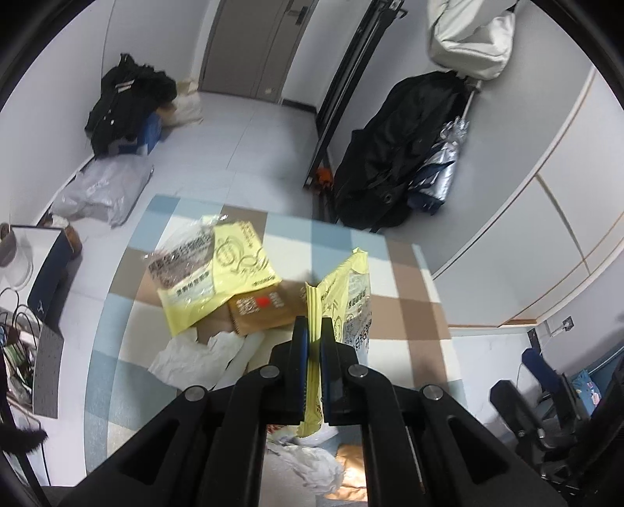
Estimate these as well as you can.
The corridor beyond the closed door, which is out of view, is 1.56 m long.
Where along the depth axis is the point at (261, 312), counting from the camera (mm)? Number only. 223
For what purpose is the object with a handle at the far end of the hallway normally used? Entering or leaving a room.
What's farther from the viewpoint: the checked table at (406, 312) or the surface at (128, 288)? checked table at (406, 312)
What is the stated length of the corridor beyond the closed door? The stated length of the corridor is 1.56 m.
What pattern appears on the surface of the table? The table surface bears a checked pattern.
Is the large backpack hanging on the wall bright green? No, it is black.
